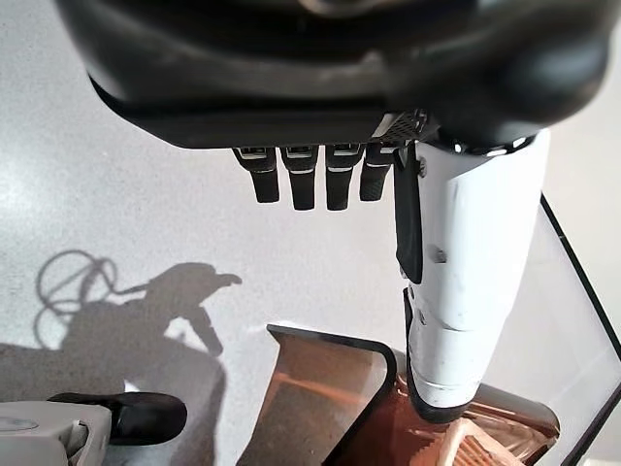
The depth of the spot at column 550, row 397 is 100.9 centimeters.
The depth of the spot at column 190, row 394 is 48.0 centimeters.
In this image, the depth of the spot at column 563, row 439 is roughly 97.2 centimeters.
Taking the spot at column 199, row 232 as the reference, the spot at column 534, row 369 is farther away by 43.9 centimeters.
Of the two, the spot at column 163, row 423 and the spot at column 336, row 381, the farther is the spot at column 336, row 381.
